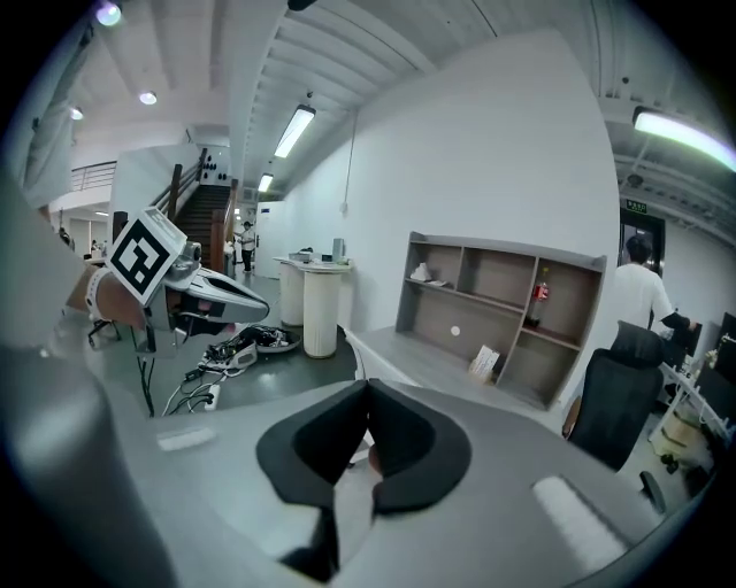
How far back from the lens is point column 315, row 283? approx. 123 cm
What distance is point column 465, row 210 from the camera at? approx. 78 cm
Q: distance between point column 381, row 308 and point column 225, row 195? approx. 529 cm
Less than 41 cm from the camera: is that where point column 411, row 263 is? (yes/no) no
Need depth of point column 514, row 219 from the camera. approx. 60 cm
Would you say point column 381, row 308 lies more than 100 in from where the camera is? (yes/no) no
